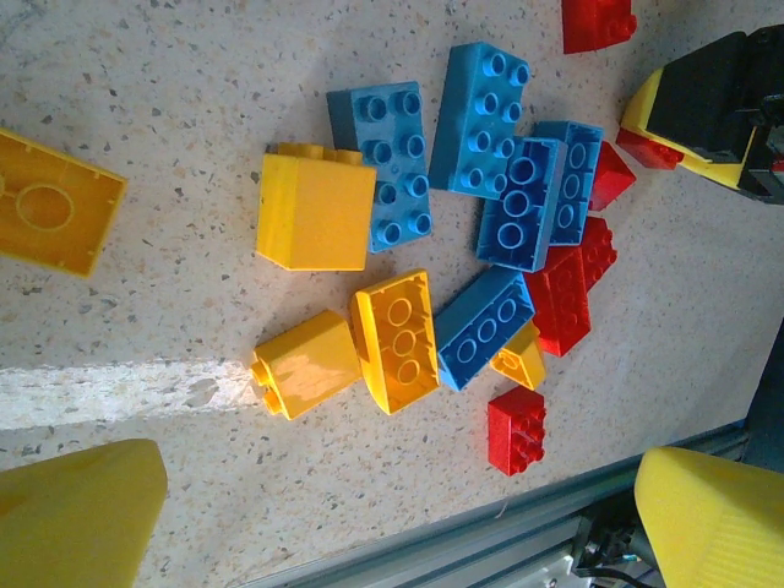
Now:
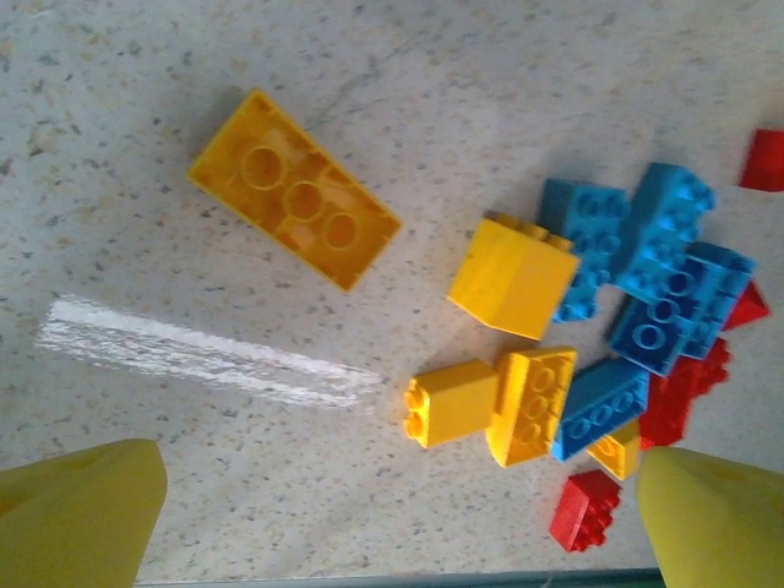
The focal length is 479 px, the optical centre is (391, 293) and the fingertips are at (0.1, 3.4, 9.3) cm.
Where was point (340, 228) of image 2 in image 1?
[43, 203]
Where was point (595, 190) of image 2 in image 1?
[379, 89]
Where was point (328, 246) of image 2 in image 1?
[38, 229]
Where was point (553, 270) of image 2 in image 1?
[344, 188]
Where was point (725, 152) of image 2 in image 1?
[537, 20]
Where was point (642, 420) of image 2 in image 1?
[537, 323]
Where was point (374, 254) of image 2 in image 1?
[106, 224]
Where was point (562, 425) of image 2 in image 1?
[442, 353]
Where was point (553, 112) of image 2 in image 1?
[304, 13]
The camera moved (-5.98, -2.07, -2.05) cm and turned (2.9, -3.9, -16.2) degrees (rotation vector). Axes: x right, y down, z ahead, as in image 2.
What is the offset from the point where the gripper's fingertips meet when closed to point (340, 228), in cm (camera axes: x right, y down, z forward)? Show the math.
Match in image 1: (43, 203)
Lens distortion: small
Without the rotation = (43, 203) rotated by (-2.9, 3.9, 16.2) degrees = (127, 147)
Parallax in x = 127 - 340 = -213 px
Pixels from centre = 127 - 391 = -264 px
Depth = (focal length * move right - pixels from centre * move ahead) / parallax = (479 * (-5.98) - (-264) * (-2.05)) / (-213) = (-2864.42 - 541.2) / (-213) = -3405.62 / (-213) = 16.0 cm
Right of the camera = (x - centre x) * depth / focal length = (340 - 391) * 16.0 / 479 = -1.7 cm
Down from the camera = (y - centre y) * depth / focal length = (228 - 293) * 16.0 / 479 = -2.2 cm
From the fingertips = (right, down, depth) - fingertips = (-1.7, -2.2, 16.0) - (0.1, 3.4, 9.3) = (-1.8, -5.6, 6.7) cm
Between the fingers? no
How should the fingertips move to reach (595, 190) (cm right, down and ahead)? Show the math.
Match in image 1: (379, 89)
Lens distortion: small
Without the rotation = (379, 89) rotated by (-2.9, 3.9, 16.2) degrees = (464, 125)
Parallax in x = 464 - 595 = -131 px
Pixels from centre = 464 - 391 = 73 px
Depth = (focal length * move right - pixels from centre * move ahead) / parallax = (479 * (-5.98) - 73 * (-2.05)) / (-131) = (-2864.42 - (-149.65)) / (-131) = -2714.77 / (-131) = 20.7 cm
Right of the camera = (x - centre x) * depth / focal length = (595 - 391) * 20.7 / 479 = 8.8 cm
Down from the camera = (y - centre y) * depth / focal length = (190 - 293) * 20.7 / 479 = -4.5 cm
From the fingertips = (right, down, depth) - fingertips = (8.8, -4.5, 20.7) - (0.1, 3.4, 9.3) = (8.7, -7.9, 11.4) cm
Between the fingers? no
